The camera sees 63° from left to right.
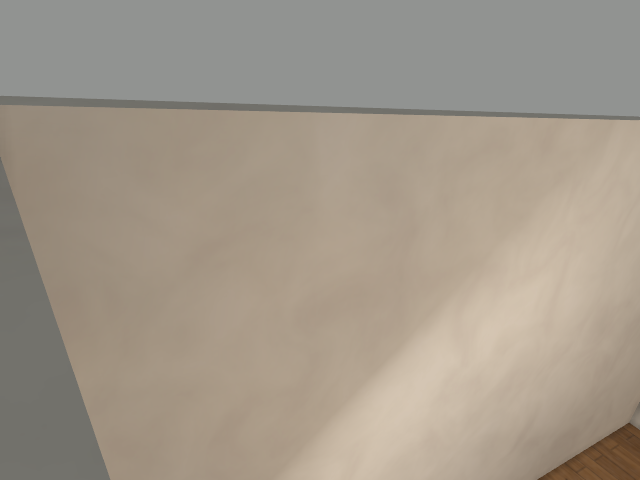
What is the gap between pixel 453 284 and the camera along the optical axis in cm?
204.1

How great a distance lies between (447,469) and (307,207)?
1.939 m

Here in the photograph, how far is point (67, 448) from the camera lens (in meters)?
0.300

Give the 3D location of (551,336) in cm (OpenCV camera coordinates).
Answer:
(122.2, 50.9, 275.8)

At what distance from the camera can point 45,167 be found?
1.052 metres

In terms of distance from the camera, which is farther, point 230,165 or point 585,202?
point 585,202

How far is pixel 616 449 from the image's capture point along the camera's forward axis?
13.203ft

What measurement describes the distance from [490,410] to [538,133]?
1.509 m

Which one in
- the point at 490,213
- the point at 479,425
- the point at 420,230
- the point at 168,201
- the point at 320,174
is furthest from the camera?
the point at 479,425

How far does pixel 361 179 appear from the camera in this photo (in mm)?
1541

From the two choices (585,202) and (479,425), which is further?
(479,425)

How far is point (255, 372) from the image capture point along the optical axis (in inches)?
64.36

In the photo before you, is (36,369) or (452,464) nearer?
(36,369)

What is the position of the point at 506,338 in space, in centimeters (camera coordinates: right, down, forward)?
(88.6, 46.8, 248.2)

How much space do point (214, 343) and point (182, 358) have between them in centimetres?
9.6

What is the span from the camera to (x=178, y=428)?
1.553 metres

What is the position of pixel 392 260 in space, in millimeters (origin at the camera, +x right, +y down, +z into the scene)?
(246, 70, 1775)

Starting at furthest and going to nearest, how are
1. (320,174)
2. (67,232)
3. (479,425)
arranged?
(479,425)
(320,174)
(67,232)

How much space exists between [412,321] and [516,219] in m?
0.595

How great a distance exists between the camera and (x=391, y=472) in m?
2.407

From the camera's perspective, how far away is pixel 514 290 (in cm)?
233.0

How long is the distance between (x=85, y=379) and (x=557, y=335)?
2.385 metres

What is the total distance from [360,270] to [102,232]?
826 mm
